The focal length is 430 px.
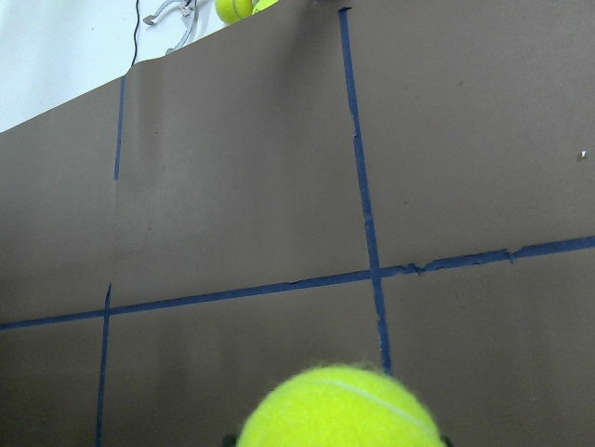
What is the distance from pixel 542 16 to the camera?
429 mm

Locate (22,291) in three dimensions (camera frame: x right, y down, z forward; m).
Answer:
(-0.463, 0.117, 0.719)

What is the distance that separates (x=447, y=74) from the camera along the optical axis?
462 millimetres

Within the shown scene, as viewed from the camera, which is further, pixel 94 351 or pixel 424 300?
pixel 94 351

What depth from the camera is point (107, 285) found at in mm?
628

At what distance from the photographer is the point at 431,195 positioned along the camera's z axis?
439mm

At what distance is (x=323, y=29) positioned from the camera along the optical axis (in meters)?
0.555

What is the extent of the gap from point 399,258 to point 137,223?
39.2cm

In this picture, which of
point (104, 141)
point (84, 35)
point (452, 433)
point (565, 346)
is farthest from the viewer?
point (84, 35)

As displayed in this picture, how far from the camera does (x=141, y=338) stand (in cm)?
57.4

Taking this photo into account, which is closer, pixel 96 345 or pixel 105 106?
pixel 96 345

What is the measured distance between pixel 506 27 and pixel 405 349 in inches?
13.56

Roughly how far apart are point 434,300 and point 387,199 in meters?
0.115

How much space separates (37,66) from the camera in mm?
1094

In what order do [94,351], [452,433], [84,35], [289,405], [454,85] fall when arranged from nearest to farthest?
1. [289,405]
2. [452,433]
3. [454,85]
4. [94,351]
5. [84,35]

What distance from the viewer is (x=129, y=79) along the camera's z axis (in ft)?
2.363

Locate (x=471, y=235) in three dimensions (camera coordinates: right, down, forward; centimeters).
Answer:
(16.6, 1.3, 41.2)

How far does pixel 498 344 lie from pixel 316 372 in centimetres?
30.0

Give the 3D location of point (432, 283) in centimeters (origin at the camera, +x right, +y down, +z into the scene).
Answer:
(13.0, 6.0, 41.8)

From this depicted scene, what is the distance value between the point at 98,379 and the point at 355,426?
57.2cm

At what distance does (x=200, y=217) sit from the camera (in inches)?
22.69

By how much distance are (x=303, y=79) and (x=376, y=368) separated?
357 mm

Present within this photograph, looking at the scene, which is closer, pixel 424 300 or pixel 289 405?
pixel 289 405
